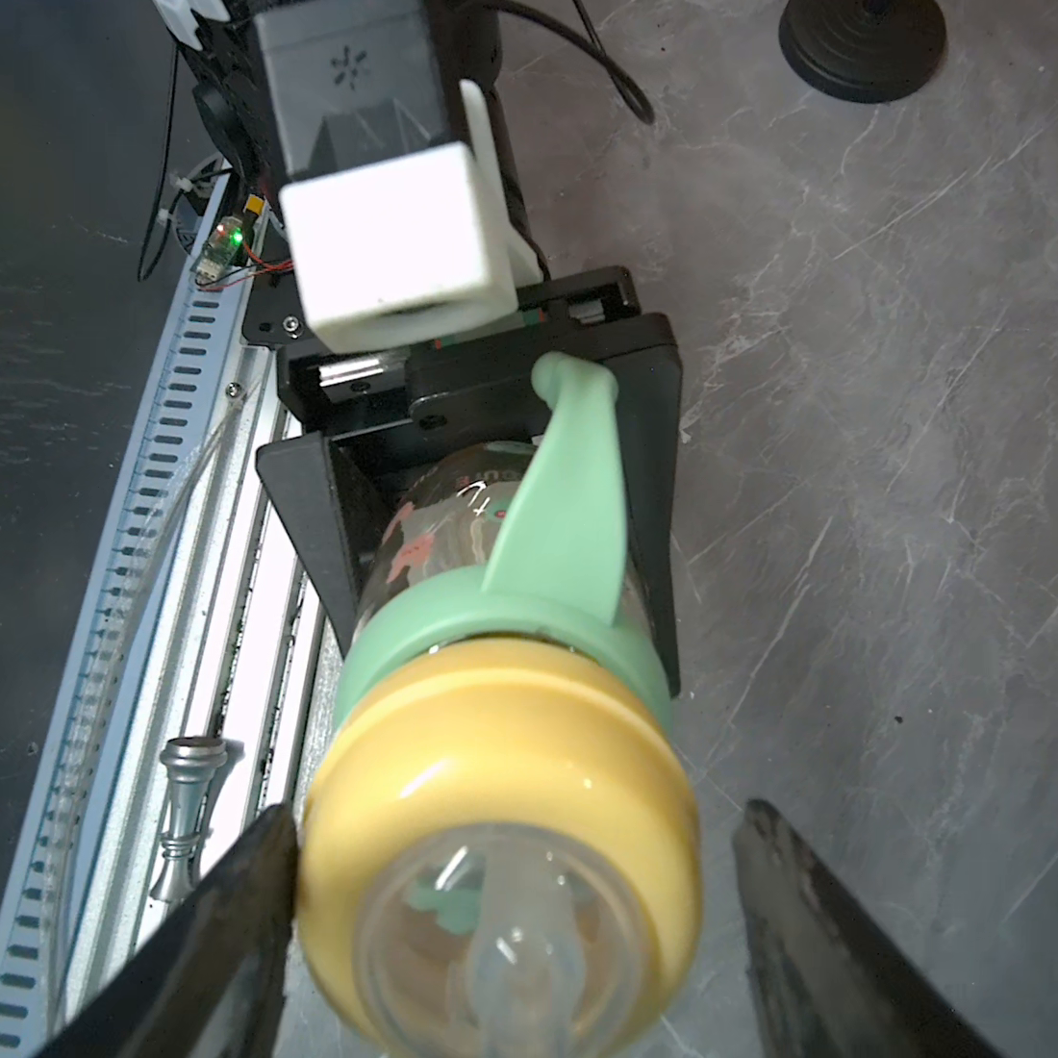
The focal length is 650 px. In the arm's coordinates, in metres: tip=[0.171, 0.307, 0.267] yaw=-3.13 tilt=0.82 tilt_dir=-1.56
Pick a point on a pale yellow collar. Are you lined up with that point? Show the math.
Pale yellow collar: at (491, 783)
Going straight down, the gripper lands at: (521, 839)
Gap right in the image ≈ -0.004 m
Gap up in the image ≈ 0.008 m
Image right, in the arm's axes = (cos(yaw), sin(yaw)) = (cos(-3.13), sin(-3.13)) = (-1.000, -0.012)
Image up, in the arm's axes = (-sin(yaw), cos(yaw)) = (0.012, -1.000)
Move = gap right × image right + gap up × image up = -0.004 × (-1.000, -0.012) + 0.008 × (0.012, -1.000) = (0.004, -0.008) m
Target = tip + move = (0.171, 0.307) + (0.004, -0.008) = (0.175, 0.299) m
Distance to move = √(0.004² + (-0.008)²) = 0.009 m
Lined up (within 0.02 m)? 0.009 < 0.02, so yes
